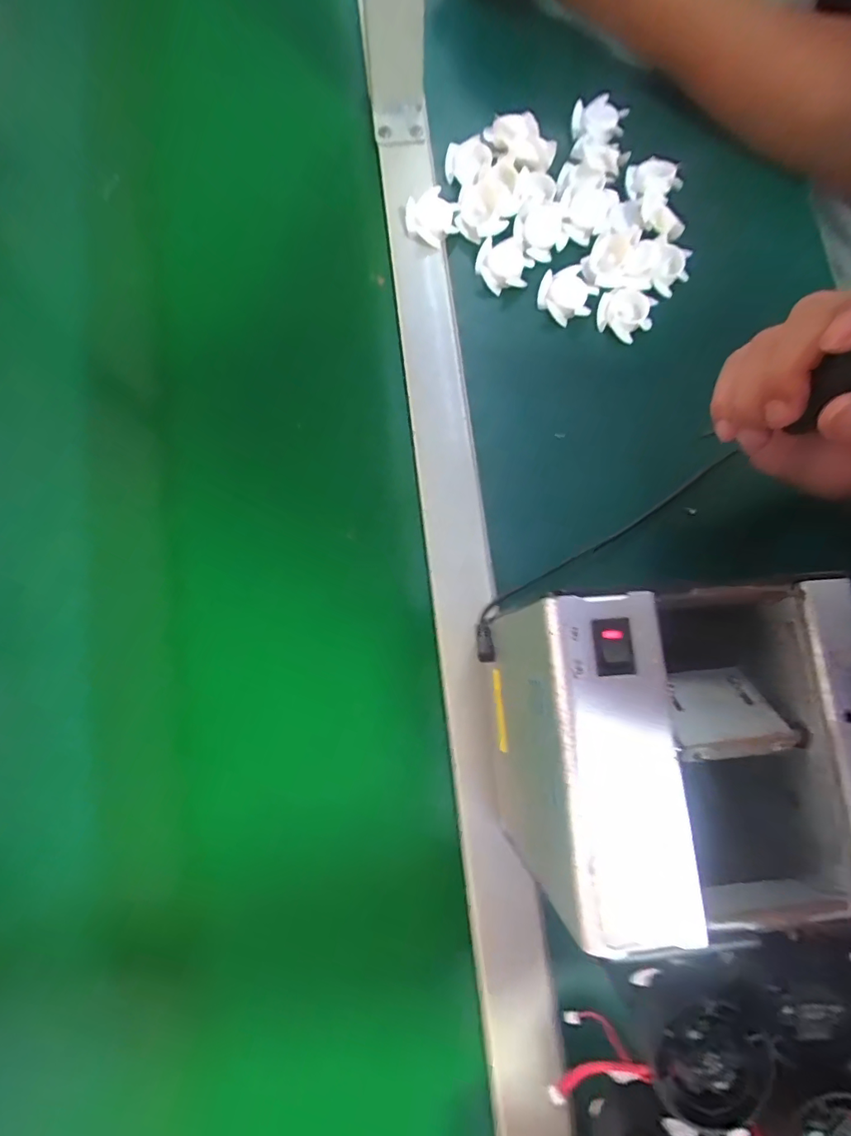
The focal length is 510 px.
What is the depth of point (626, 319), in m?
0.37
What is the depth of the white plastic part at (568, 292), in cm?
37.1
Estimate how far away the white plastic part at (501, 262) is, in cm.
37.4
